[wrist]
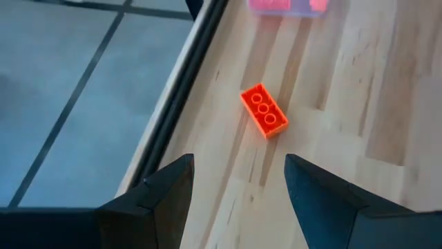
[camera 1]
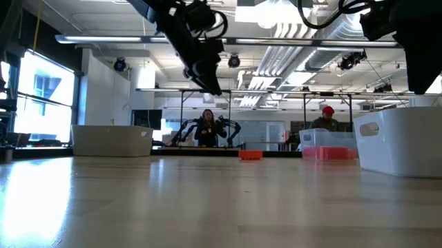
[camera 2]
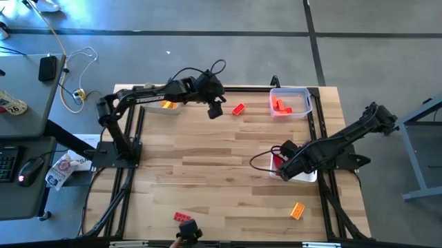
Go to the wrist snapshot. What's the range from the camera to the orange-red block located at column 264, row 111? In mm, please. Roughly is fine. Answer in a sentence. It's about 282 millimetres away.
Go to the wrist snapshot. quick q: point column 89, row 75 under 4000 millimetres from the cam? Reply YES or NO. YES
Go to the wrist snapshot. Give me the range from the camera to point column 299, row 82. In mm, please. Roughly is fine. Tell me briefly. Looks like 302 millimetres.
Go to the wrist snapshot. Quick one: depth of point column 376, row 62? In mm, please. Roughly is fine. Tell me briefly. Estimated at 286 millimetres.
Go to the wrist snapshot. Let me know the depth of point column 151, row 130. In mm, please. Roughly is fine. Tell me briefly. Estimated at 314 millimetres.
